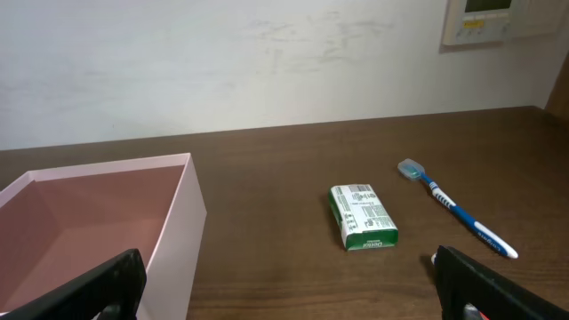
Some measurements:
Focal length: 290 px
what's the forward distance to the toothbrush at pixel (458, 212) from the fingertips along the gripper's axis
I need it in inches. The toothbrush at pixel (458, 212): 8.4in.
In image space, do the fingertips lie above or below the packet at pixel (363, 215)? The fingertips appear below the packet at pixel (363, 215) in the shot.
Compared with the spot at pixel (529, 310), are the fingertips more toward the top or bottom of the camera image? The fingertips are nearer the top of the camera image than the spot at pixel (529, 310).
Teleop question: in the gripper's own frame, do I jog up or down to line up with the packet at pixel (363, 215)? The gripper should go down.
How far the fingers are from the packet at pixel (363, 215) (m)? It measures 0.245m.
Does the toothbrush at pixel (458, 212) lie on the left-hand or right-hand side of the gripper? Pretty sure it's right.
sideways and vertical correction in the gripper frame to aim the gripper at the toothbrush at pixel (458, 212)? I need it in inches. Move the gripper 8.2in right and 5.0in down.
